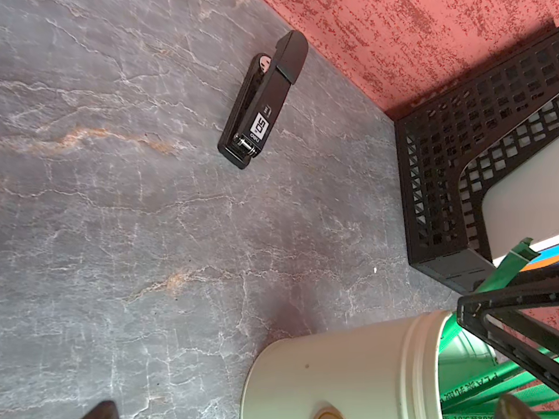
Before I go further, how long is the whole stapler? 146 mm
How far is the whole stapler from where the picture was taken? 343 mm
